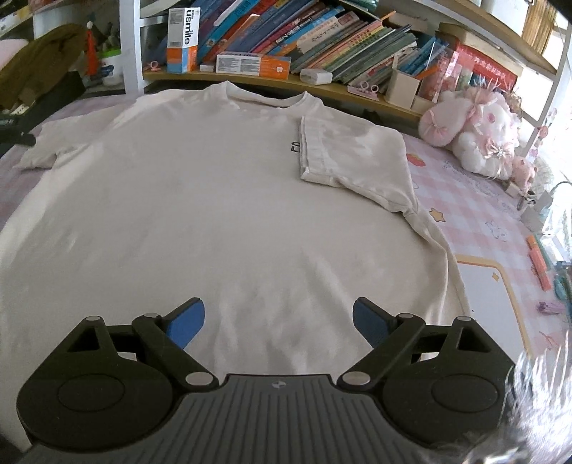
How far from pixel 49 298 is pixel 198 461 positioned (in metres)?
0.216

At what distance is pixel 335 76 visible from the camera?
47.6 cm

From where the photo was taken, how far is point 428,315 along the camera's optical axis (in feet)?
0.625

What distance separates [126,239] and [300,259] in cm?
15.4

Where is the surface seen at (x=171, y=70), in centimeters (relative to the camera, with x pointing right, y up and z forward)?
(-21.0, 33.7, 42.8)

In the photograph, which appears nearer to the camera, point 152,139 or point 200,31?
point 152,139

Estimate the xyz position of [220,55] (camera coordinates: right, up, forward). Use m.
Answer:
(-0.108, 0.352, 0.419)

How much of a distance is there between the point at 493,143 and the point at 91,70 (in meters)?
0.873

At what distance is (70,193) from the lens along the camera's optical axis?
0.240 meters

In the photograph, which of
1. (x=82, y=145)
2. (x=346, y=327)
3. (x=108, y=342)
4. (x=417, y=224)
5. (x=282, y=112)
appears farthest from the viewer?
(x=282, y=112)

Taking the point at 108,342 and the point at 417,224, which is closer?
the point at 108,342

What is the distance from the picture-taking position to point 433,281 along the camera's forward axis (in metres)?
0.218

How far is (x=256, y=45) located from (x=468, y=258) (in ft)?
1.742

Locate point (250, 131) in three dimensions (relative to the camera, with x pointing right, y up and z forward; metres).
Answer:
(-0.037, 0.151, 0.356)

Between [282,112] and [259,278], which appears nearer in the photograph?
[259,278]

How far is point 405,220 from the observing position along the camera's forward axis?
0.276m

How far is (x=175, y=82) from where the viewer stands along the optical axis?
489mm

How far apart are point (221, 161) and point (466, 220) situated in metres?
0.335

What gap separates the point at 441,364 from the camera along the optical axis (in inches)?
2.15

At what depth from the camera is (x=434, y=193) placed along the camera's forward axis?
1.080ft

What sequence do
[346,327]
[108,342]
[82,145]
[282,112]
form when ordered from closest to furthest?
[108,342]
[346,327]
[82,145]
[282,112]

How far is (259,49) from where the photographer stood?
45.0 cm

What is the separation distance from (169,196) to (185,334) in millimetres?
183
